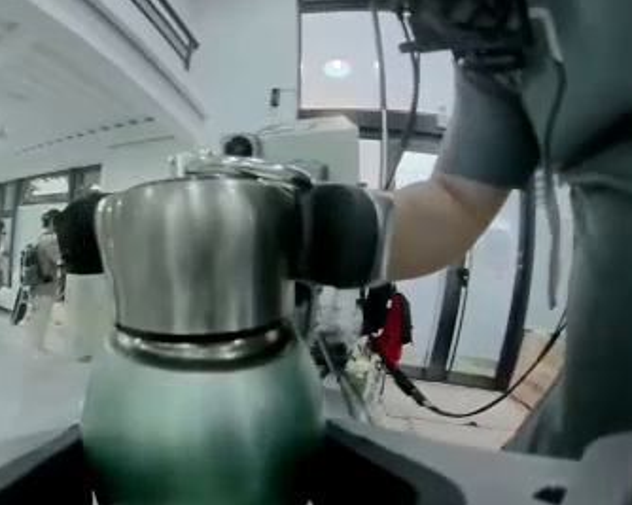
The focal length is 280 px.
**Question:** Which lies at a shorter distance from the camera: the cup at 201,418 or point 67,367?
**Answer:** the cup at 201,418

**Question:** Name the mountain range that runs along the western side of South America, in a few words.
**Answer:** The Andes

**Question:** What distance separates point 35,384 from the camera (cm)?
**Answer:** 27.9 cm

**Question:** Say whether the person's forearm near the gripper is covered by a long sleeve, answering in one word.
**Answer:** No

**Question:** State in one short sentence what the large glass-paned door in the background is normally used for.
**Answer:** It is used for going in and out of the building while letting light through.

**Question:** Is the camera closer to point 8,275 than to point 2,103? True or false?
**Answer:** false

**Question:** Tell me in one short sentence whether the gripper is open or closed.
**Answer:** The gripper looks open, with its two fingers spread apart on either side of a metal container.

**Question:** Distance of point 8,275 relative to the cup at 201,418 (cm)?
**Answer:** 610.8 cm

